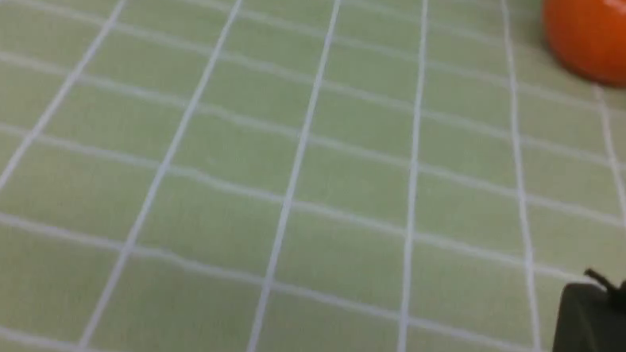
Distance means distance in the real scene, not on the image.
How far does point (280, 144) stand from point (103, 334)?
10.1 cm

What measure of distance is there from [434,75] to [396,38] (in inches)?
1.18

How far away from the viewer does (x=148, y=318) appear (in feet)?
0.687

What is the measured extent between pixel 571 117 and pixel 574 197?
0.057 metres

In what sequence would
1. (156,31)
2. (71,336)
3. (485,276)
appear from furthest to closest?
(156,31) → (485,276) → (71,336)

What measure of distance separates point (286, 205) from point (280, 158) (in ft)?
0.075

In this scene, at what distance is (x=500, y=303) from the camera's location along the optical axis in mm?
246

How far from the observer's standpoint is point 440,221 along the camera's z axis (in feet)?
0.874

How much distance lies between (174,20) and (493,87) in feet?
0.495

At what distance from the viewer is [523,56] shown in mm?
365

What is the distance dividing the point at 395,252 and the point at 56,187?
0.376 ft

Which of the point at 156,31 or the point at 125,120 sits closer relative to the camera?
the point at 125,120

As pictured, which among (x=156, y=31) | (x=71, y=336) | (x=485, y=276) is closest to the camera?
(x=71, y=336)

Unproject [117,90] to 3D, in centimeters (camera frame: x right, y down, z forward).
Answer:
(-7.4, -3.3, 27.3)

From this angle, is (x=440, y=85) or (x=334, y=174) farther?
(x=440, y=85)

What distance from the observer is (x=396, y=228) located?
25.8 cm

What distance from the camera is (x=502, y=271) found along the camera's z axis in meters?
0.257

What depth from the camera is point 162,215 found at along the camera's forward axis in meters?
0.236

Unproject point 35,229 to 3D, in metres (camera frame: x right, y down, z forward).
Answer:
(-0.084, 0.016, 0.221)

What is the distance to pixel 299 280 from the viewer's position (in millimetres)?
231

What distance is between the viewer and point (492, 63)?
0.353 meters

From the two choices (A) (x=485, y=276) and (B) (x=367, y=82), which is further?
(B) (x=367, y=82)

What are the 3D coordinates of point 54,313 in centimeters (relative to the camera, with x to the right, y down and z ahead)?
(-7.2, 3.8, 20.4)
